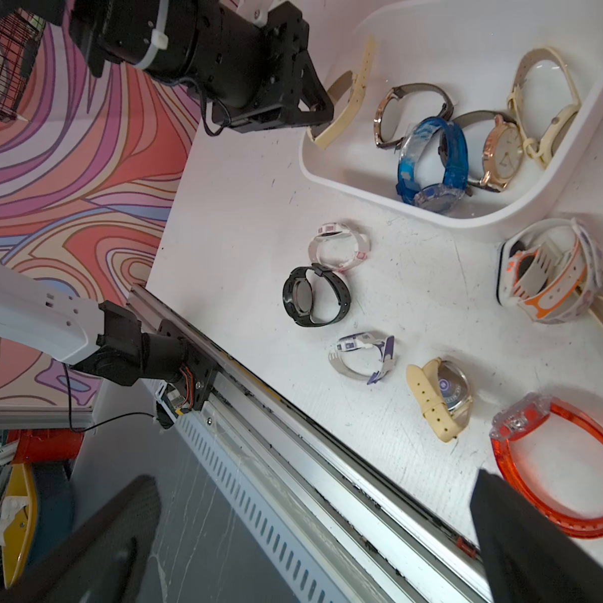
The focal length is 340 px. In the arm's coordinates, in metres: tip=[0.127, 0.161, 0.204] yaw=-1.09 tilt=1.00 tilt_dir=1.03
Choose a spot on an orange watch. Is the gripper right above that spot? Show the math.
Orange watch: at (568, 470)
Spot straight below the gripper: (490, 457)
Gap right in the image ≈ 0.040 m
Gap up in the image ≈ -0.006 m
Image right, in the arm's axes = (cos(yaw), sin(yaw)) = (cos(-1.09), sin(-1.09)) = (0.462, -0.887)
Image up, in the arm's axes = (-sin(yaw), cos(yaw)) = (0.887, 0.462)
Move = gap right · image right + gap up · image up = 0.040 · (0.462, -0.887) + (-0.006) · (0.887, 0.462) = (0.013, -0.038) m
Target = tip + move = (0.127, 0.161) + (0.013, -0.038) = (0.140, 0.123) m
Distance to move = √(0.013² + (-0.038)²) = 0.040 m
Lined up (within 0.02 m)? 0.040 ≥ 0.02, so no
